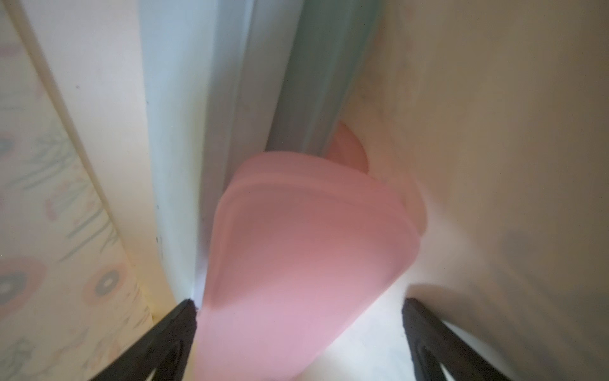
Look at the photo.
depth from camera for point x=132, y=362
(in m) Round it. 0.06 metres
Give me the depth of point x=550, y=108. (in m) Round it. 0.05 metres
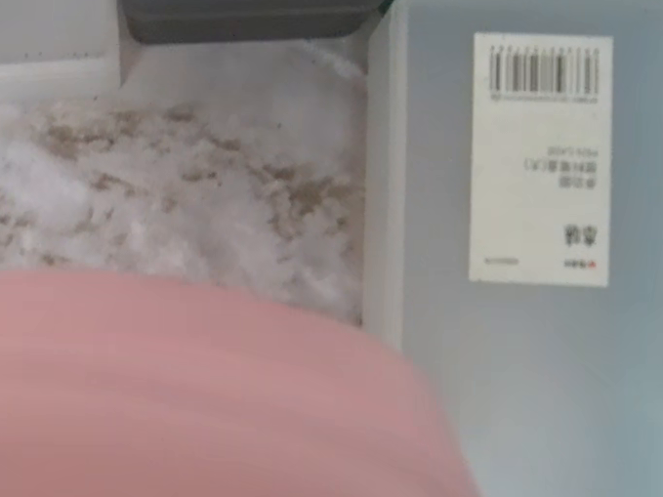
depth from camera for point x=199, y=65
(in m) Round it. 0.18 metres
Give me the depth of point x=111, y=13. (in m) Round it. 0.16 metres
